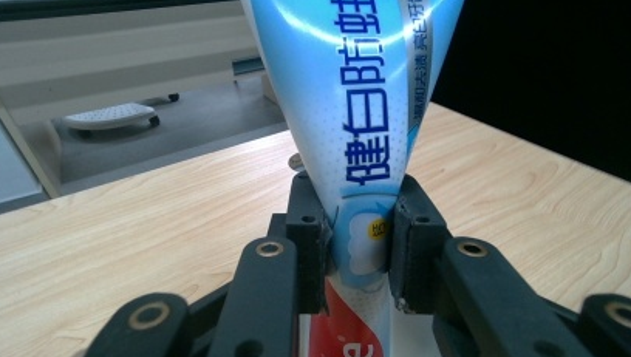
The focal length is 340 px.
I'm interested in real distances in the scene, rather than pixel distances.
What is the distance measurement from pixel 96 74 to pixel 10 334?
1.20 m

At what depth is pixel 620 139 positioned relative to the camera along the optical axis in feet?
2.10

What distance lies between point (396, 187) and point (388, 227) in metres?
0.01

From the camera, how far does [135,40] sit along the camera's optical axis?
1181mm

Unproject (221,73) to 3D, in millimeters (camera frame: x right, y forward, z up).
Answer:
(-396, 1412, 445)

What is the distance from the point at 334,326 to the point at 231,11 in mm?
1442

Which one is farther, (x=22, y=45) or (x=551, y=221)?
(x=22, y=45)

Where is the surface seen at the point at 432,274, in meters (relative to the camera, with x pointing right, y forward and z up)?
(0.028, 0.079, -0.023)

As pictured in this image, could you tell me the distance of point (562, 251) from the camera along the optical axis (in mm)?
268

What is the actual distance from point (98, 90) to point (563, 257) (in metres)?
1.40

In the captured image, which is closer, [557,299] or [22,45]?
[557,299]

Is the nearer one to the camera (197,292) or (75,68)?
(197,292)

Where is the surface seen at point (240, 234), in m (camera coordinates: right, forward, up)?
(-0.065, 0.292, -0.049)

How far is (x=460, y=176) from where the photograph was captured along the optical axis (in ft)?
1.17

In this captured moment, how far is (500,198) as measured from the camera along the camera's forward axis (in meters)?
0.33

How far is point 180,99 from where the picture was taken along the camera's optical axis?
2.11m

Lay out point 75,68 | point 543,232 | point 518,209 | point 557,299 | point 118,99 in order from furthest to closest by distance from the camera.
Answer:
point 118,99
point 75,68
point 518,209
point 543,232
point 557,299

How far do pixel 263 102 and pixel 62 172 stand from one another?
1.08m

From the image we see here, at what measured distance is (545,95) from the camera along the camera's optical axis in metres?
0.74

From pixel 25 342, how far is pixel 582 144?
91.4cm

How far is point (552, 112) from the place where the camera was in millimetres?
738

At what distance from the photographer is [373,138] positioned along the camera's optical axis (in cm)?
8.2

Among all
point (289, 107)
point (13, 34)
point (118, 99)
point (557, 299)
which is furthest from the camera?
point (118, 99)
